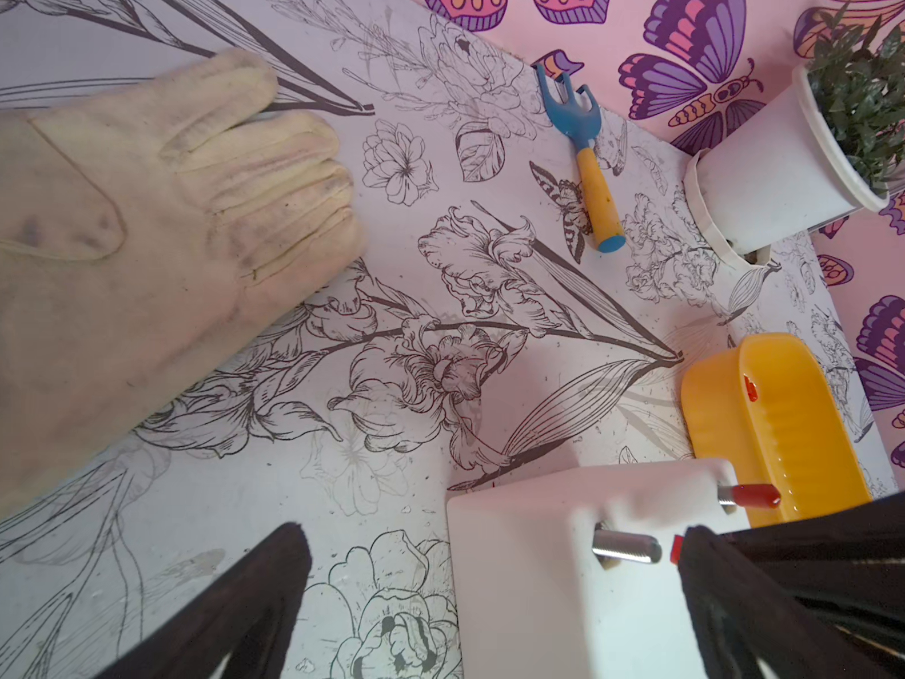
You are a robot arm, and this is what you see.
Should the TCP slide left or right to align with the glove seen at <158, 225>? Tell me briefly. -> Left, I think.
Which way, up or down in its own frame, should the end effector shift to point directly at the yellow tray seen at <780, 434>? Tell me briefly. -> It's down.
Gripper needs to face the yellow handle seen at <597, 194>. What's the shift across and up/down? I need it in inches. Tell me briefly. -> I'd say 3.7 in to the right and 1.2 in up.
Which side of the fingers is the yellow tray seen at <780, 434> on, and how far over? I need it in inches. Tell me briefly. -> Estimate: 11.9 in to the right.
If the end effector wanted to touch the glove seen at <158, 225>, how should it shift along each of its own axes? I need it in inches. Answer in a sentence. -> The gripper should go 6.3 in to the left, 1.8 in up and 4.8 in forward.
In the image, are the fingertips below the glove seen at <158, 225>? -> Yes.
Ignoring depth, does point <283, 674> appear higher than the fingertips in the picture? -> No.
